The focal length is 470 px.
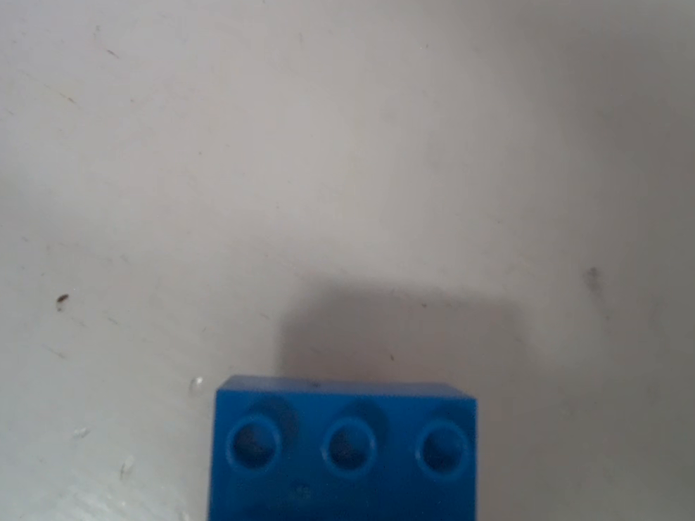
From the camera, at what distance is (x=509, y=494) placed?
0.112 meters

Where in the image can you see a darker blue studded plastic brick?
(343, 492)

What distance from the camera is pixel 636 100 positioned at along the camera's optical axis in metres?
0.108

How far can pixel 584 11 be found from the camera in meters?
0.106

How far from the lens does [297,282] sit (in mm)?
102

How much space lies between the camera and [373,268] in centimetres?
10.4

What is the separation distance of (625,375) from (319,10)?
10.3cm

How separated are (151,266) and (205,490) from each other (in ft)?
0.155

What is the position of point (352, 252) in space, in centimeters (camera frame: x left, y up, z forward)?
(-0.1, 0.2, 10.3)

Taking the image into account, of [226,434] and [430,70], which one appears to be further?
[430,70]

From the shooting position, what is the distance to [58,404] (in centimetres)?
9.8

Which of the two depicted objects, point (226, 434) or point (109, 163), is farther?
point (109, 163)

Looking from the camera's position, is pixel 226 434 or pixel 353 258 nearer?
pixel 226 434

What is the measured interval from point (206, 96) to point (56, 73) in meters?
0.030

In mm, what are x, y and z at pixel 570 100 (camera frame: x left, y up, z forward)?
(-49, 33, 107)

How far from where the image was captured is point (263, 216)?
100 mm

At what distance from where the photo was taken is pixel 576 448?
113 mm

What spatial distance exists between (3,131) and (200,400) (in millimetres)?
65
